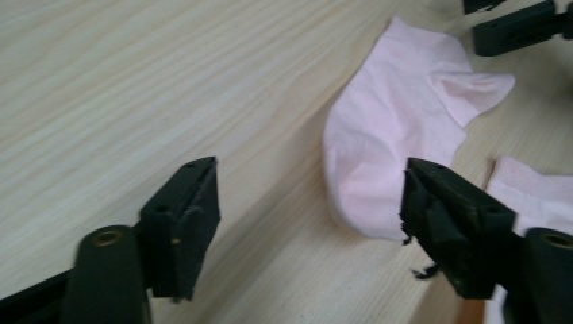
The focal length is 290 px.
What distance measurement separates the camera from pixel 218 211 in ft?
0.331

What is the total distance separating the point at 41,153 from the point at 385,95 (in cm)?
19.0

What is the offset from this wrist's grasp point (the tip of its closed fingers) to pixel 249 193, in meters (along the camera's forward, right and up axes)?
(0.035, -0.028, -0.008)

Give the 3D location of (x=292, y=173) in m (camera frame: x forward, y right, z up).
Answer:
(0.158, 0.003, -0.006)

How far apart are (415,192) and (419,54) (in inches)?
6.38

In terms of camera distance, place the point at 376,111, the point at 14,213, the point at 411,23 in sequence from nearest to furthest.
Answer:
the point at 14,213 → the point at 376,111 → the point at 411,23

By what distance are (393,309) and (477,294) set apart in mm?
88

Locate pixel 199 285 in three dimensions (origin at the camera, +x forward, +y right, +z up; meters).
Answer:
(0.129, -0.039, -0.054)

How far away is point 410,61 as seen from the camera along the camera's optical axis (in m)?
0.210

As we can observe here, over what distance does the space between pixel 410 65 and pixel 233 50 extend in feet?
0.410

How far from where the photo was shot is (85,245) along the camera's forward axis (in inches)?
2.52

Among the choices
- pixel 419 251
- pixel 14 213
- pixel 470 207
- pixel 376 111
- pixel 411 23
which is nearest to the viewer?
pixel 470 207

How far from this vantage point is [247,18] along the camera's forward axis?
187 millimetres

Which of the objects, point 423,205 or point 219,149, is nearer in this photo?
point 423,205

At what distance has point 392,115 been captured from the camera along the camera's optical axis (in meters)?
0.188

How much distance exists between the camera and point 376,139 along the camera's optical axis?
0.585ft

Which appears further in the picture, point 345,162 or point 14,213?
point 345,162

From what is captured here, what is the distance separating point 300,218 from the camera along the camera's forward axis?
0.151 meters

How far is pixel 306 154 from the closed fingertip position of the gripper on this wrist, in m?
0.052

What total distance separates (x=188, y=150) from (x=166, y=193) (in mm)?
76

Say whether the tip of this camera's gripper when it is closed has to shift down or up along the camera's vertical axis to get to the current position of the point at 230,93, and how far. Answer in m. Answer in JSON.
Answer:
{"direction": "up", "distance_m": 0.046}

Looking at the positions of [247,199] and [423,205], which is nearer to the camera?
[423,205]

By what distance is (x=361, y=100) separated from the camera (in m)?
0.185

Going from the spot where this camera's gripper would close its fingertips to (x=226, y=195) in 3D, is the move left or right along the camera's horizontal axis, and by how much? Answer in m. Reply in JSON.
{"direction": "left", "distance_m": 0.039}

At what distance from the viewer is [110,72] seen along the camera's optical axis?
0.495 ft

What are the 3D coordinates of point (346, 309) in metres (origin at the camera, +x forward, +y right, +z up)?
(0.141, 0.029, -0.072)

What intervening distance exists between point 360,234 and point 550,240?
96 millimetres
